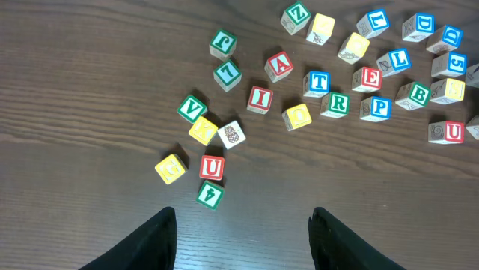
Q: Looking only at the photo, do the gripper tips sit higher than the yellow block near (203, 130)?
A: No.
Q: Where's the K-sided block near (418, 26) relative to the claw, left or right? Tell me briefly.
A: Right.
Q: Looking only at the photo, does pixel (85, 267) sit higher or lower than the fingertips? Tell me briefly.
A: In the photo, pixel (85, 267) appears lower than the fingertips.
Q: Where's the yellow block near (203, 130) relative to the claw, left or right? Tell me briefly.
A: Left.
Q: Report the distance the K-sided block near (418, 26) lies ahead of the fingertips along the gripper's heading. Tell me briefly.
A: Roughly 13.3 inches ahead of the tips.
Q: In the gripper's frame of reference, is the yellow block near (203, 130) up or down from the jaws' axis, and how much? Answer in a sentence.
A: The gripper should go 2.7 inches down.
